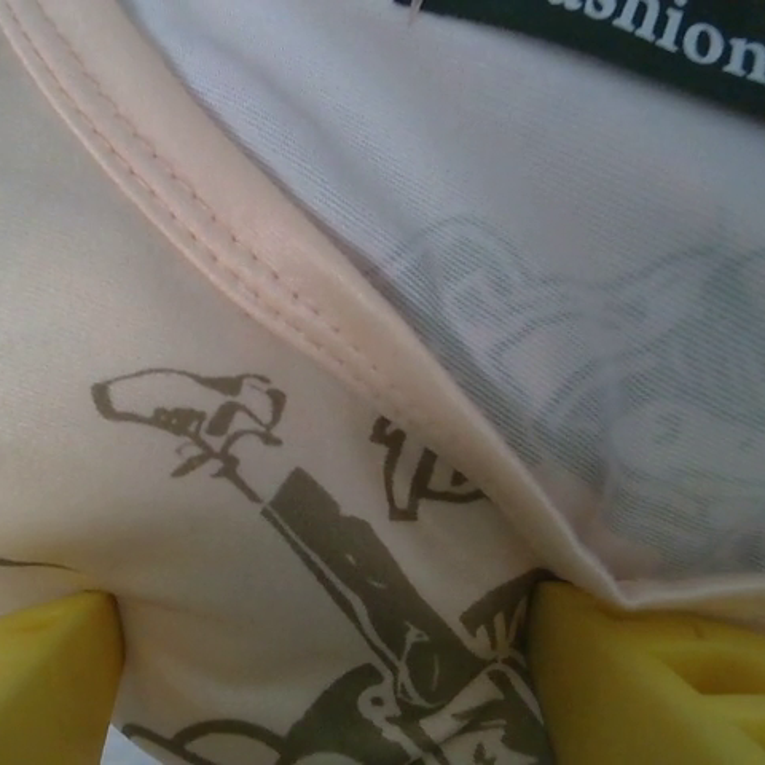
Which side edge of the image is the dark neck label located at (x=636, y=42) close to, left or right?
right

Which way should the gripper drift, right or left, to bump into the dark neck label located at (x=636, y=42)?
right

